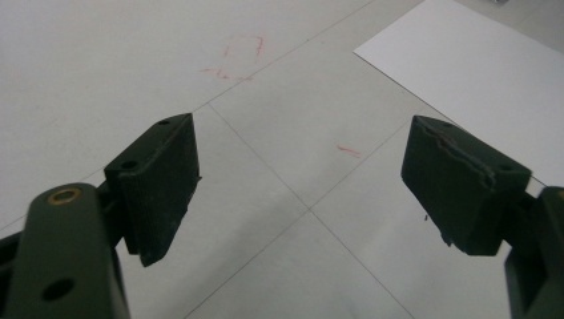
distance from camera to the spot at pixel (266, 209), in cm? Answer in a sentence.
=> It's 14.8 cm away.
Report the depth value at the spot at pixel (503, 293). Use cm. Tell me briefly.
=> 12.9 cm.
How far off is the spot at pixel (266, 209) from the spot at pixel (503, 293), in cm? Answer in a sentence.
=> My estimate is 11.5 cm.
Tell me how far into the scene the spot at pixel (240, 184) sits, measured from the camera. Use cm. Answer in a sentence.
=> The depth is 15.5 cm.
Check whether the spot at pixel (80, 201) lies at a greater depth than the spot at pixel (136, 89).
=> No.
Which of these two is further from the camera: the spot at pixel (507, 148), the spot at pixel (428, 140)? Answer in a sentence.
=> The spot at pixel (507, 148) is farther.
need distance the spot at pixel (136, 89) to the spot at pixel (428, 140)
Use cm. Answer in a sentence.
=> I get 17.5 cm.
